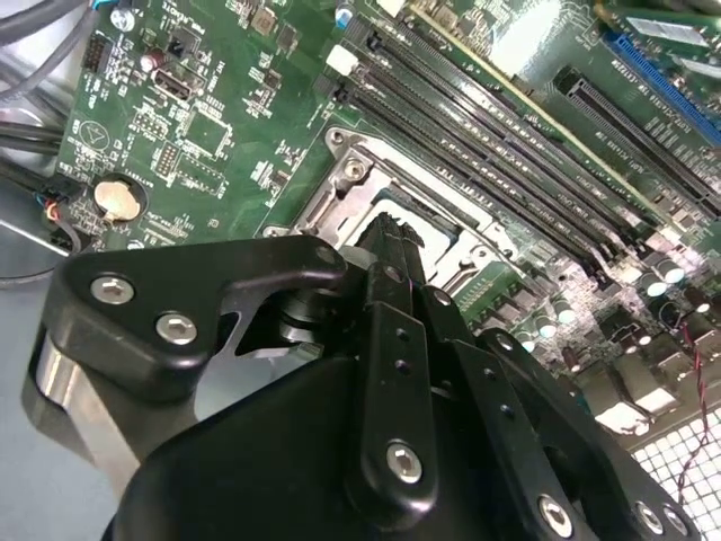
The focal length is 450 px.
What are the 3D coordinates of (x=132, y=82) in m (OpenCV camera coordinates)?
(-0.088, -0.073, 0.173)

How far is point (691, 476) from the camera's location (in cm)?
20.2

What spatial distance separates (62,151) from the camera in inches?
7.53

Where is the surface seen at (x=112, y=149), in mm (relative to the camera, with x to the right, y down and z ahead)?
(-105, -51, 189)

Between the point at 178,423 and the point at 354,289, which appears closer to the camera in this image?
the point at 178,423

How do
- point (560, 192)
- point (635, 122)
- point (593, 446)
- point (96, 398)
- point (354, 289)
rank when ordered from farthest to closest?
point (560, 192), point (635, 122), point (354, 289), point (593, 446), point (96, 398)

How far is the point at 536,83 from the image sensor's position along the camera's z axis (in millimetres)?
164

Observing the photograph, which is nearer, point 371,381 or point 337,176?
point 371,381

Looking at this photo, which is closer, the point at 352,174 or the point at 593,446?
the point at 593,446

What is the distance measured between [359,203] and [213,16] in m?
0.087

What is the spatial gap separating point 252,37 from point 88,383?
13.9 centimetres

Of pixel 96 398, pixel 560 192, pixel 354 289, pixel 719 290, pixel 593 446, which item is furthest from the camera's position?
pixel 719 290

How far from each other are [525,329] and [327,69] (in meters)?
0.161

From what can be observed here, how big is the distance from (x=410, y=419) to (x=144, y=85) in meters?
0.167

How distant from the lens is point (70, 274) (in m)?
0.069

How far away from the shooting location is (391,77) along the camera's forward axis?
163mm

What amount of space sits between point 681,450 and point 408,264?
0.585 ft

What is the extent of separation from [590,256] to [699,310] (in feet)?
0.196

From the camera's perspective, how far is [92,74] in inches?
6.78

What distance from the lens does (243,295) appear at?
89 mm

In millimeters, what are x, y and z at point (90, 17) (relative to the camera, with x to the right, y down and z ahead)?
(-82, -77, 135)

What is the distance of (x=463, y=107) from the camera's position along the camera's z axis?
6.62 inches

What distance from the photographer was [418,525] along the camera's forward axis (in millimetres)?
61
